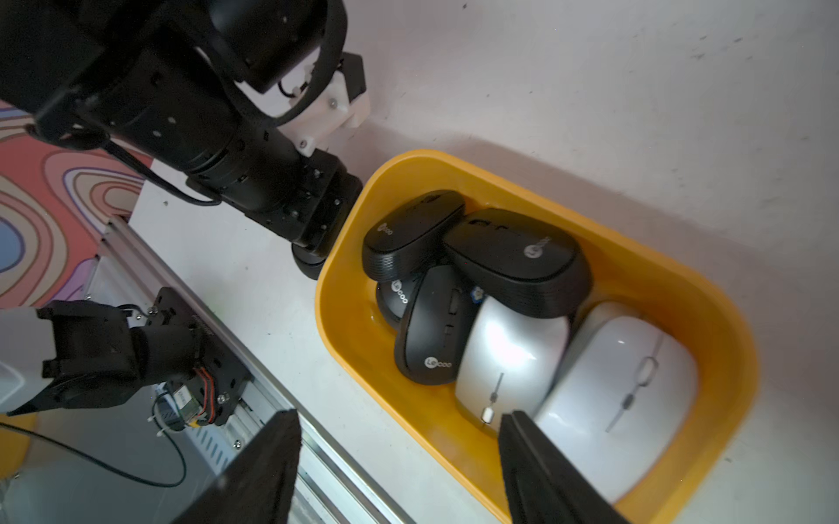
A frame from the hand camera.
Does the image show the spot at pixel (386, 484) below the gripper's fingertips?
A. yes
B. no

A. yes

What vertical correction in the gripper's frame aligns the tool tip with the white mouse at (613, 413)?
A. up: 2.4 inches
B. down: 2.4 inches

B. down: 2.4 inches

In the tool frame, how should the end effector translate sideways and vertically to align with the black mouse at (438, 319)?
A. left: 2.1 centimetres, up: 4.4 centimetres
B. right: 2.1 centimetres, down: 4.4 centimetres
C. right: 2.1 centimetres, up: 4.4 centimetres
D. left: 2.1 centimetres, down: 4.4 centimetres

B. right: 2.1 centimetres, down: 4.4 centimetres

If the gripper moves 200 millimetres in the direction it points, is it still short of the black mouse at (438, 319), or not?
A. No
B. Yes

A. No

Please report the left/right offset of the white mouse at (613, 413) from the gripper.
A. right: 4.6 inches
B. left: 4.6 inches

A. right: 4.6 inches

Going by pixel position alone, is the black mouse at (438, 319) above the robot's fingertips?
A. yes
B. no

A. yes

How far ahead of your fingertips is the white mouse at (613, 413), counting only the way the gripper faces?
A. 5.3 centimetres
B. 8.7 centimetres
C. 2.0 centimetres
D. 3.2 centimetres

A. 5.3 centimetres

